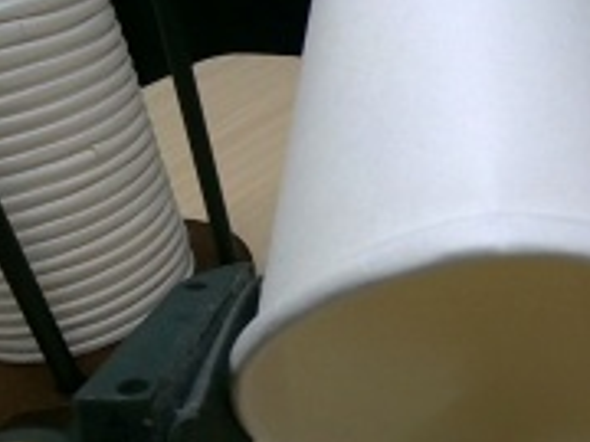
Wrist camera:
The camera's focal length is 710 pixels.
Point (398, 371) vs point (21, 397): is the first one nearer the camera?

yes

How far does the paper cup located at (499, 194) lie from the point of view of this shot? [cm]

approximately 6.0 cm

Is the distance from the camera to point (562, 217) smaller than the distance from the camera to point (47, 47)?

yes

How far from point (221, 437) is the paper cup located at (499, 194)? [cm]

approximately 4.0 cm

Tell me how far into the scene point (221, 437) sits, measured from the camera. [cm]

approximately 7.7 cm

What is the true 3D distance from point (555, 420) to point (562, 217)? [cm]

approximately 3.1 cm

